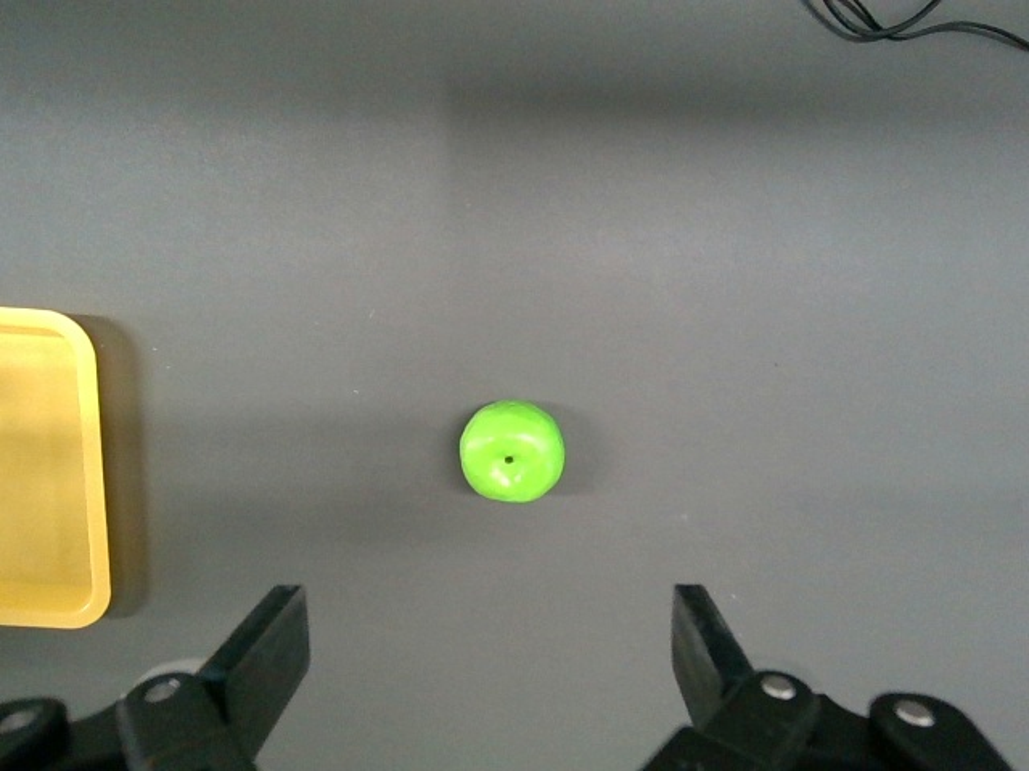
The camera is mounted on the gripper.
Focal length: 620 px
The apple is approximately 78 millimetres in width.
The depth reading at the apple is 448 millimetres.
